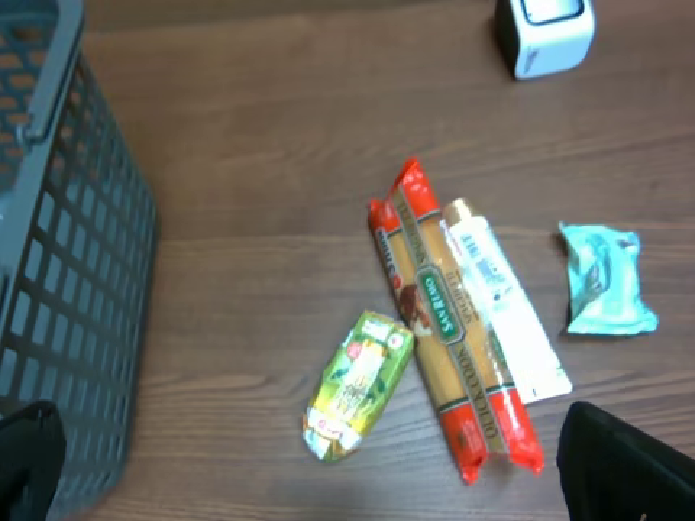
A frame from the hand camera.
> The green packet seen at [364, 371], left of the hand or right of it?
right
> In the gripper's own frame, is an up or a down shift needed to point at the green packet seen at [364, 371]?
down
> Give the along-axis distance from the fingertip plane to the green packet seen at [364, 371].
28.8 cm
